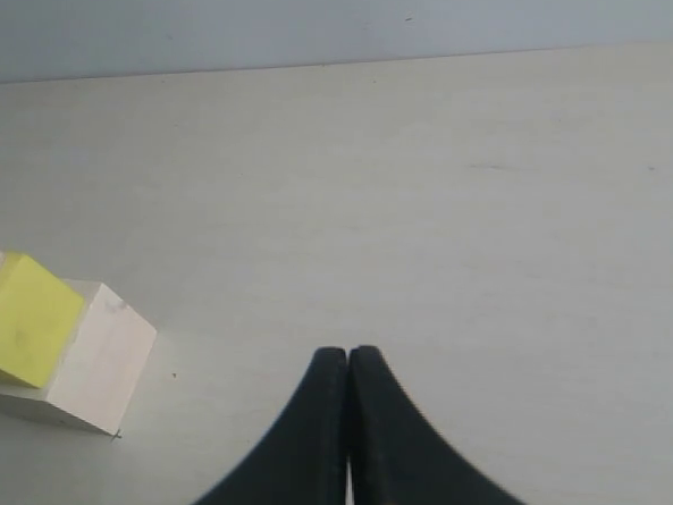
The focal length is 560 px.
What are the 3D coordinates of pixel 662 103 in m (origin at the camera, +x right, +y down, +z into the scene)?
(0.268, -0.122, 0.458)

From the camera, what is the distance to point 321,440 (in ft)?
0.268

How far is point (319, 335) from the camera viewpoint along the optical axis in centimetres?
41.3

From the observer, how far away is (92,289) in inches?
14.76

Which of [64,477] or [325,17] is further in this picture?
[325,17]

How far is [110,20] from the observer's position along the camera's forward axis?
1.904 feet

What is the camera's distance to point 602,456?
1.089 feet

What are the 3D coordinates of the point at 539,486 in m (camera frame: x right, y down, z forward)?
(0.118, 0.135, 0.331)

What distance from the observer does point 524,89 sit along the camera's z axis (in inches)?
19.69

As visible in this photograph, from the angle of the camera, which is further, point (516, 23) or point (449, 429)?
point (516, 23)

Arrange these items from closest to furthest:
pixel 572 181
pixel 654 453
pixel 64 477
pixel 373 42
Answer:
pixel 654 453
pixel 64 477
pixel 572 181
pixel 373 42

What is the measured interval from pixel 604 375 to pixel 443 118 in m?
0.256

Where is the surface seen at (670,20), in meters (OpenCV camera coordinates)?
(0.287, -0.199, 0.477)

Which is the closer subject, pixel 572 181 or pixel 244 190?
pixel 572 181

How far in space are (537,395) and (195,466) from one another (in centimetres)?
22.8

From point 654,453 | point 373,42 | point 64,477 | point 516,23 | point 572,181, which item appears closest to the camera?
point 654,453

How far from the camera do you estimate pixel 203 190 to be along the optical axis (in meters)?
0.519

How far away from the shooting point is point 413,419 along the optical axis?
0.286ft

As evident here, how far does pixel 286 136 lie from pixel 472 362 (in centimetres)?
27.9

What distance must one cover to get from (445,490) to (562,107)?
475mm

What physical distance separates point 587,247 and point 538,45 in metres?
0.222

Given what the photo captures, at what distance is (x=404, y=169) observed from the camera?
48.0 cm

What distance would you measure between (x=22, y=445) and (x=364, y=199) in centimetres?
31.8
